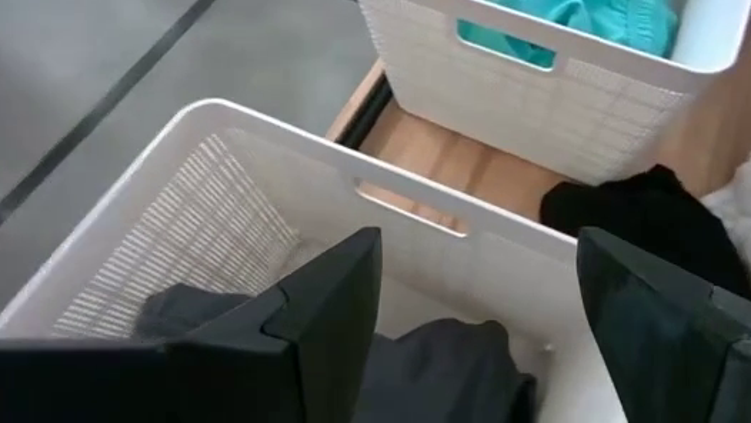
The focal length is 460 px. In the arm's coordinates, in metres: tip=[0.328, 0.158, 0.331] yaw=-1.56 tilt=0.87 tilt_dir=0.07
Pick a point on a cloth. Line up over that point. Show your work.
Cloth: at (641, 207)
Spot straight below the gripper: (483, 378)
Offset right in the picture ≈ 0.158 m
Offset up in the picture ≈ 0.151 m
Picture right, in the arm's axes = (cos(yaw), sin(yaw)) = (cos(-1.56), sin(-1.56)) = (0.011, -1.000)
Picture up, in the arm's axes = (-sin(yaw), cos(yaw)) = (1.000, 0.011)
Move = offset right * picture right + offset up * picture up = 0.158 * (0.011, -1.000) + 0.151 * (1.000, 0.011) = (0.153, -0.156) m
Goal = tip + move = (0.328, 0.158) + (0.153, -0.156) = (0.481, 0.002) m
Distance to move = sqrt(0.153^2 + (-0.156)^2) = 0.219 m
Already lined up (within 0.02 m)? 0.219 >= 0.02, so no
